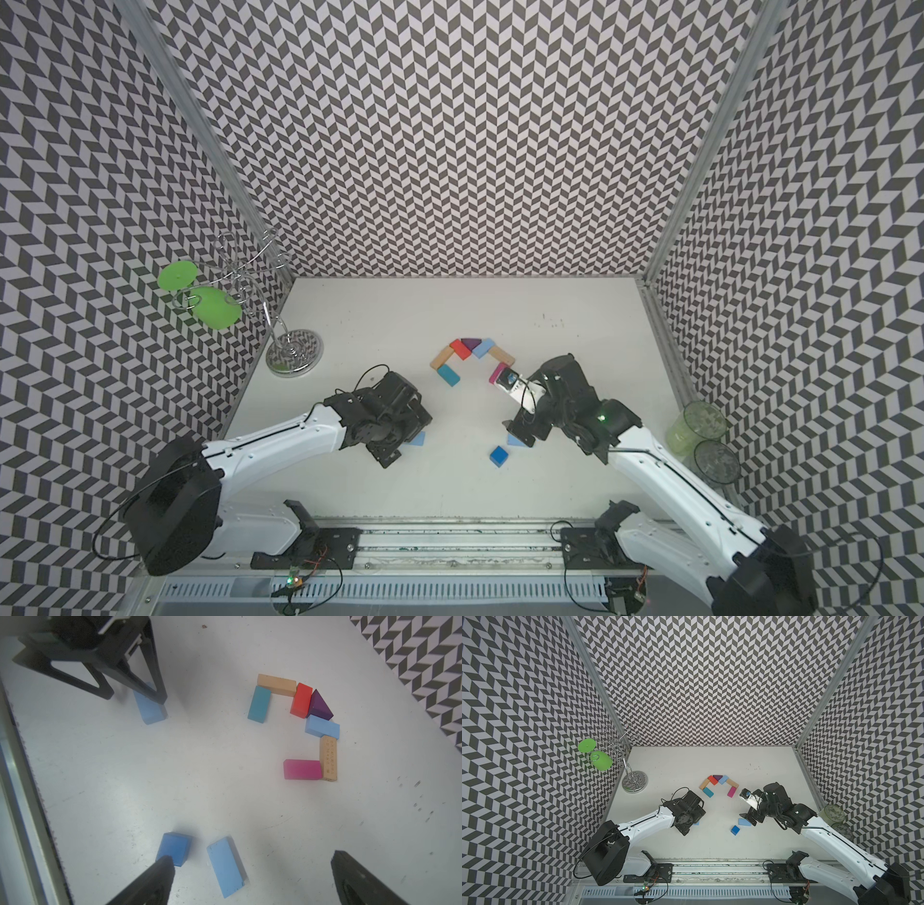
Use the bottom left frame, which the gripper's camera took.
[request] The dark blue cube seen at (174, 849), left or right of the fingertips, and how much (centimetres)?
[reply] Left by 7.4 cm
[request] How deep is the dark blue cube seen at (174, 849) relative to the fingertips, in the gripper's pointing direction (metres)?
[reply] ~0.066 m
